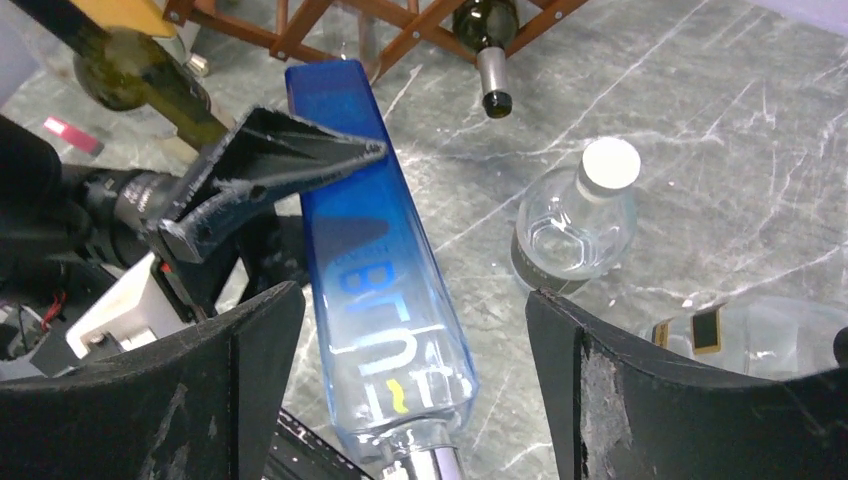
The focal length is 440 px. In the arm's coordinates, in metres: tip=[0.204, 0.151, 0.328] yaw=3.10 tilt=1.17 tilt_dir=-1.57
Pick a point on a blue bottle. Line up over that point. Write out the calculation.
Blue bottle: pixel (396, 357)
Where the gripper would land: (431, 311)
Error right in the image ≈ -0.015 m
Error up in the image ≈ -0.020 m
Image right, in the arm's axes = (cos(yaw), sin(yaw)) = (cos(3.10), sin(3.10)) = (-0.999, 0.042)
Image up, in the arm's axes = (-sin(yaw), cos(yaw)) = (-0.042, -0.999)
Move = error right * image right + error up * image up = -0.015 * (-0.999, 0.042) + (-0.020) * (-0.042, -0.999) = (0.016, 0.019) m
New position = tip + move = (0.204, 0.151) + (0.016, 0.019) = (0.220, 0.170) m
Length of the move = sqrt(0.016^2 + 0.019^2) = 0.025 m
Lined up before moving (within 0.02 m)? 0.025 >= 0.02, so no
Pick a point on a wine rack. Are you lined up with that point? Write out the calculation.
Wine rack: pixel (416, 22)
Where the gripper would land: (431, 311)
Error right in the image ≈ -0.036 m
Error up in the image ≈ 0.326 m
Image right, in the arm's axes = (cos(yaw), sin(yaw)) = (cos(3.10), sin(3.10)) = (-0.999, 0.042)
Image up, in the arm's axes = (-sin(yaw), cos(yaw)) = (-0.042, -0.999)
Move = error right * image right + error up * image up = -0.036 * (-0.999, 0.042) + 0.326 * (-0.042, -0.999) = (0.022, -0.327) m
New position = tip + move = (0.204, 0.151) + (0.022, -0.327) = (0.226, -0.176) m
Length of the move = sqrt(0.022^2 + (-0.327)^2) = 0.328 m
Lined up (within 0.02 m)? 0.328 >= 0.02, so no
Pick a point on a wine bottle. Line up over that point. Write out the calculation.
Wine bottle: pixel (133, 79)
Where the gripper would land: (431, 311)
Error right in the image ≈ -0.262 m
Error up in the image ≈ 0.206 m
Image right, in the arm's axes = (cos(yaw), sin(yaw)) = (cos(3.10), sin(3.10)) = (-0.999, 0.042)
Image up, in the arm's axes = (-sin(yaw), cos(yaw)) = (-0.042, -0.999)
Move = error right * image right + error up * image up = -0.262 * (-0.999, 0.042) + 0.206 * (-0.042, -0.999) = (0.253, -0.217) m
New position = tip + move = (0.204, 0.151) + (0.253, -0.217) = (0.457, -0.066) m
Length of the move = sqrt(0.253^2 + (-0.217)^2) = 0.333 m
Lined up before moving (within 0.02 m)? 0.333 >= 0.02, so no
